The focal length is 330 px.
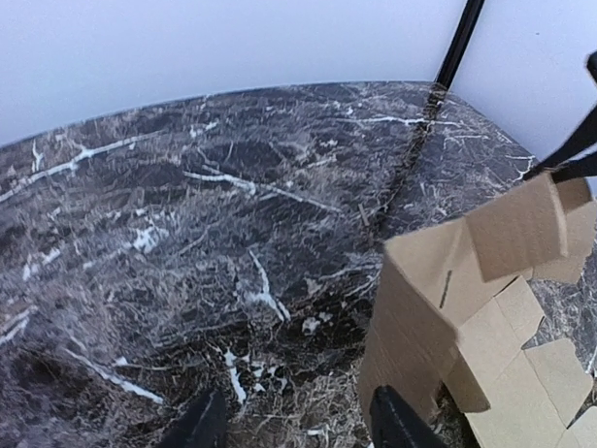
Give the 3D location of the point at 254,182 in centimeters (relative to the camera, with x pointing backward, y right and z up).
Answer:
(-34.6, -4.6, 4.3)

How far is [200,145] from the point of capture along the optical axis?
0.375 meters

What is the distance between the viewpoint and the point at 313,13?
1.556 feet

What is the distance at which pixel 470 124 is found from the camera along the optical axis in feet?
1.898

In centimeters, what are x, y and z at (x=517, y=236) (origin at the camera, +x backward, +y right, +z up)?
(-14.3, 11.1, -0.6)

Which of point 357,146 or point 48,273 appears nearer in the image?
point 48,273

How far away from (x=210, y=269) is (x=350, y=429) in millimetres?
165

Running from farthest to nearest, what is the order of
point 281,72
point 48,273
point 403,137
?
point 281,72, point 403,137, point 48,273

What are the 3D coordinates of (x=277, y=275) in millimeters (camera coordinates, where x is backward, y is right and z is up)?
(-274, -18, -43)

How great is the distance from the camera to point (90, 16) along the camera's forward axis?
30.9 cm

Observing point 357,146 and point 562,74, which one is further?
point 562,74

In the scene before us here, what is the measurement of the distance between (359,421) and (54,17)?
20.97 inches

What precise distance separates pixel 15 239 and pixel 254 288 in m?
0.243

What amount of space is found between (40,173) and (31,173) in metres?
0.014

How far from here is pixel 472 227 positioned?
0.169 metres

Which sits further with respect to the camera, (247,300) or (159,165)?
(159,165)

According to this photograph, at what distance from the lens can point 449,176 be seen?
0.429m

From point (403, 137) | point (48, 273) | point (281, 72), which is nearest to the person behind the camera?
point (48, 273)

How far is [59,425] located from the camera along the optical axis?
15.5 cm

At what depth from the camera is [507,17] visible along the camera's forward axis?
560 millimetres

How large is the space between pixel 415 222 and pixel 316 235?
11.8 centimetres

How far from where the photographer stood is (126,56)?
37.7 cm

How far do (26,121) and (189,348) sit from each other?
1.335 ft
